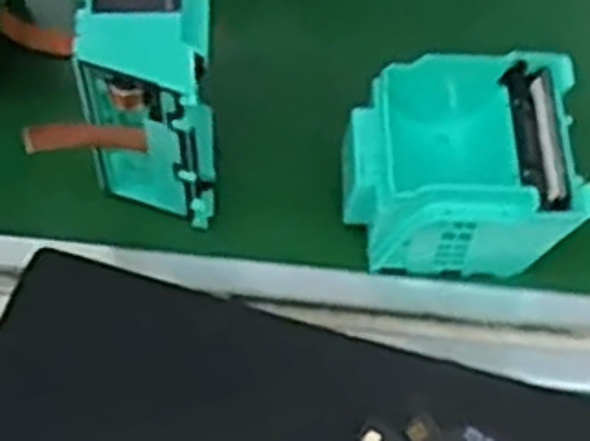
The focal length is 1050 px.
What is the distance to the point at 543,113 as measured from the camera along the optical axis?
1.255ft

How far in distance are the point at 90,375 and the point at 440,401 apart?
112mm

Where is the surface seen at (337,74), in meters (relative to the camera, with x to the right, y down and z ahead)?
(0.017, -0.060, 0.436)

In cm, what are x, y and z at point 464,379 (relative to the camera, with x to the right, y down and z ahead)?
(5.5, 5.2, 33.8)

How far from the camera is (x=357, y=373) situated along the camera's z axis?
33.7cm

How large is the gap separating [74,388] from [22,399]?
0.016 m

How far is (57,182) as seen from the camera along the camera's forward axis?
0.391m

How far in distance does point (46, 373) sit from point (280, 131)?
0.138 m

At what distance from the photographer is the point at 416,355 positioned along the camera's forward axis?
343 millimetres

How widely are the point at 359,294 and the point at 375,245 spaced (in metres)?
0.019

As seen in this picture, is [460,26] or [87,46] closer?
[87,46]

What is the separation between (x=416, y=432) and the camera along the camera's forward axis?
32.3 cm

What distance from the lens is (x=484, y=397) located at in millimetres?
333

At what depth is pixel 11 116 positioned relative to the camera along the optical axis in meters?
0.413

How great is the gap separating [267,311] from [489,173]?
95mm

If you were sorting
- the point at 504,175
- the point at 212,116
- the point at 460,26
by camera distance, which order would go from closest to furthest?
1. the point at 504,175
2. the point at 212,116
3. the point at 460,26

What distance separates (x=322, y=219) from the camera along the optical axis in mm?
389

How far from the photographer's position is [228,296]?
35.9 cm

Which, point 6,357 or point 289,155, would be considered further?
point 289,155

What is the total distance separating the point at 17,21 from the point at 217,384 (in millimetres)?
184

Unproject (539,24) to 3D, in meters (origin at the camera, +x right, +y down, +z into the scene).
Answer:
(0.106, -0.084, 0.458)

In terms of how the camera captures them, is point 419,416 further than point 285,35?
No

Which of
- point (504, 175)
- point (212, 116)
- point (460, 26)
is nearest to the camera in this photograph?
point (504, 175)
